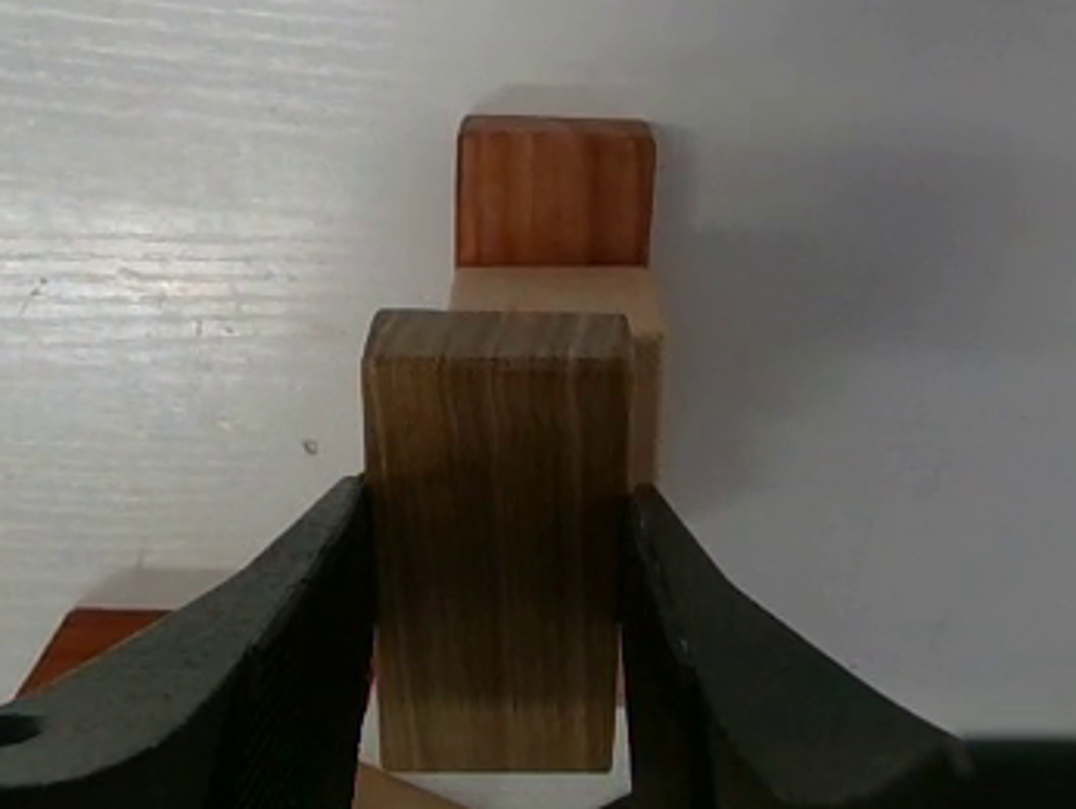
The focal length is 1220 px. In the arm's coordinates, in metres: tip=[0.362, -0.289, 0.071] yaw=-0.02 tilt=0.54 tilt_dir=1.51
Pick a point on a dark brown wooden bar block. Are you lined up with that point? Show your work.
Dark brown wooden bar block: at (499, 455)
Going straight down, the gripper lands at: (497, 497)
Error right in the image: about 0.001 m
Error up in the image: about 0.010 m
Image right, in the arm's axes = (cos(yaw), sin(yaw)) = (cos(-0.02), sin(-0.02)) = (1.000, -0.020)
Image up, in the arm's axes = (-sin(yaw), cos(yaw)) = (0.020, 1.000)
Move = error right * image right + error up * image up = 0.001 * (1.000, -0.020) + 0.010 * (0.020, 1.000) = (0.001, 0.010) m
Target = tip + move = (0.362, -0.289) + (0.001, 0.010) = (0.363, -0.279) m
Length of the move = sqrt(0.001^2 + 0.010^2) = 0.010 m
Lined up (within 0.02 m)? 0.010 < 0.02, so yes
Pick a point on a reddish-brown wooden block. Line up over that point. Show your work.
Reddish-brown wooden block: at (551, 194)
Going straight down, the gripper lands at: (497, 497)
Error right in the image: about 0.007 m
Error up in the image: about 0.028 m
Image right, in the arm's axes = (cos(yaw), sin(yaw)) = (cos(-0.02), sin(-0.02)) = (1.000, -0.020)
Image up, in the arm's axes = (-sin(yaw), cos(yaw)) = (0.020, 1.000)
Move = error right * image right + error up * image up = 0.007 * (1.000, -0.020) + 0.028 * (0.020, 1.000) = (0.008, 0.028) m
Target = tip + move = (0.362, -0.289) + (0.008, 0.028) = (0.370, -0.261) m
Length of the move = sqrt(0.008^2 + 0.028^2) = 0.029 m
Lined up already (within 0.02 m)? 0.029 >= 0.02, so no
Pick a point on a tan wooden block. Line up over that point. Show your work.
Tan wooden block: at (617, 325)
Going straight down, the gripper lands at: (497, 497)
Error right in the image: about 0.014 m
Error up in the image: about 0.023 m
Image right, in the arm's axes = (cos(yaw), sin(yaw)) = (cos(-0.02), sin(-0.02)) = (1.000, -0.020)
Image up, in the arm's axes = (-sin(yaw), cos(yaw)) = (0.020, 1.000)
Move = error right * image right + error up * image up = 0.014 * (1.000, -0.020) + 0.023 * (0.020, 1.000) = (0.014, 0.023) m
Target = tip + move = (0.362, -0.289) + (0.014, 0.023) = (0.376, -0.266) m
Length of the move = sqrt(0.014^2 + 0.023^2) = 0.027 m
Lined up already (within 0.02 m)? 0.027 >= 0.02, so no
